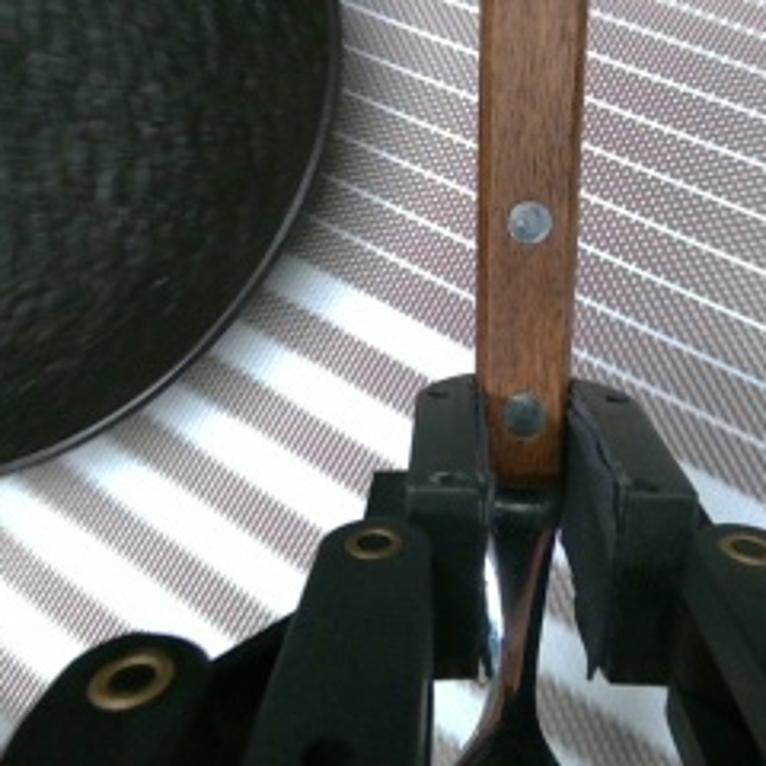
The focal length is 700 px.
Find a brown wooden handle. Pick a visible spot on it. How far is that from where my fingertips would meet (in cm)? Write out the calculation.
Where the fingertips would meet: at (507, 423), depth ~ 11.2 cm
Brown wooden handle: at (544, 295), depth ~ 8.7 cm
Ahead = object depth - fingertip depth = 8.7 - 11.2 = -2.5 cm
Right of the fingertips ~ 0.3 cm
Down from the fingertips ~ -1.7 cm
Total distance = sqrt(ahead**2 + right**2 + down**2) = sqrt((-2.5)**2 + 0.3**2 + (-1.7)**2) = 3.0 cm
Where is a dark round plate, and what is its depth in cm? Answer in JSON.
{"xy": [46, 154], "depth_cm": 20.4}
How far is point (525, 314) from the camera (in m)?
0.09
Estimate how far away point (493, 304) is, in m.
0.09
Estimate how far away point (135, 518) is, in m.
0.18
